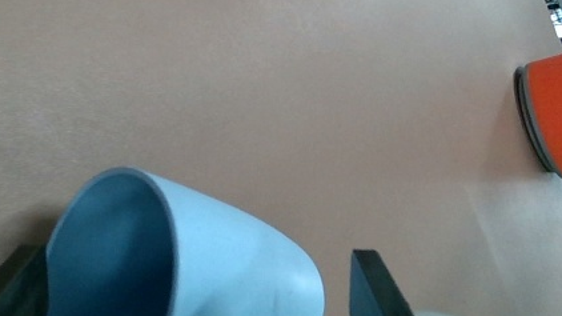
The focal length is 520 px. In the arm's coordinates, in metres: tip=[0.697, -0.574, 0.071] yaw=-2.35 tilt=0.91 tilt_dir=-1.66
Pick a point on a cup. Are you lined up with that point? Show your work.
Cup: at (201, 304)
Spot straight below the gripper: (199, 278)
Error right in the picture ~ -0.011 m
Error up in the picture ~ -0.008 m
Picture right, in the arm's axes = (cos(yaw), sin(yaw)) = (cos(-2.35), sin(-2.35)) = (-0.703, -0.711)
Picture up, in the arm's axes = (-sin(yaw), cos(yaw)) = (0.711, -0.703)
Move = error right * picture right + error up * picture up = -0.011 * (-0.703, -0.711) + (-0.008) * (0.711, -0.703) = (0.002, 0.013) m
New position = tip + move = (0.697, -0.574) + (0.002, 0.013) = (0.699, -0.561) m
Distance to move = sqrt(0.002**2 + 0.013**2) = 0.013 m
Lined up (within 0.02 m)? 0.013 < 0.02, so yes
